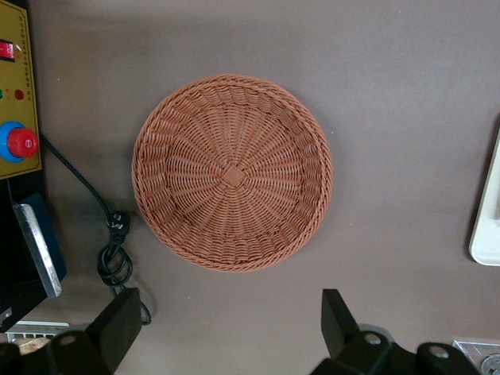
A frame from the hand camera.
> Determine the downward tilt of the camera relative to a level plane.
76°
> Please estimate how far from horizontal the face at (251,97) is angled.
60°
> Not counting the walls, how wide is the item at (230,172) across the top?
28 cm
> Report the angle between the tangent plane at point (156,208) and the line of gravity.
33°
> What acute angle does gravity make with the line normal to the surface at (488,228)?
3°
